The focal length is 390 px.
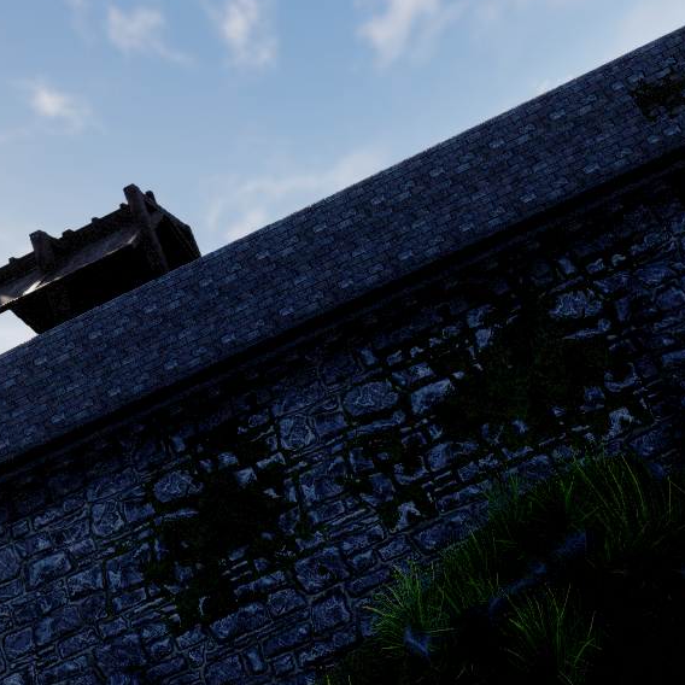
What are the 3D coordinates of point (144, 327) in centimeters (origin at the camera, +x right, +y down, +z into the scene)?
(-474, -38, 936)

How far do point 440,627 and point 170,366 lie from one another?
295 inches

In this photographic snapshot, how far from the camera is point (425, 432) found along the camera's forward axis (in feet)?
28.6

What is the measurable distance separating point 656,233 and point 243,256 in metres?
9.51

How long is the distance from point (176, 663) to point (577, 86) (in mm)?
15883

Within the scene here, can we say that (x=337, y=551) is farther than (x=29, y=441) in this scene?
No

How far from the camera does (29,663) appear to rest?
943 cm

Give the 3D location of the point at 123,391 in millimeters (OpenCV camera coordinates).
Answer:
(-5136, 1129, 9263)

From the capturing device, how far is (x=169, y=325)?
9.27 m

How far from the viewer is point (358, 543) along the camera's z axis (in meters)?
8.68

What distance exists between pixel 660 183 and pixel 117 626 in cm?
1576

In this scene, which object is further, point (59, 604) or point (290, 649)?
point (59, 604)

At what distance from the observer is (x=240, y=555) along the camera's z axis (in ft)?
29.5

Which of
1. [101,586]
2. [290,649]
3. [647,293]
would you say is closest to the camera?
[647,293]

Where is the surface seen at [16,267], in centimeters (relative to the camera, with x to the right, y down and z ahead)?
(-1039, -243, 1251)

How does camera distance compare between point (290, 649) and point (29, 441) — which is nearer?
point (290, 649)

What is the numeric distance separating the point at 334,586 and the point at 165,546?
402 centimetres

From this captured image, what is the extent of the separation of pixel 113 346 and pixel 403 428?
7.12 meters

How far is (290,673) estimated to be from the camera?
28.3 ft

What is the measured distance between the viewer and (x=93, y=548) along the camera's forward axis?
9500 millimetres

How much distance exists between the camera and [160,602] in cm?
915

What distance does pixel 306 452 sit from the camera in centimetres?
903

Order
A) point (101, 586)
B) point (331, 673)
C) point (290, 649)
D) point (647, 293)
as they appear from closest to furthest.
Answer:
point (331, 673), point (647, 293), point (290, 649), point (101, 586)
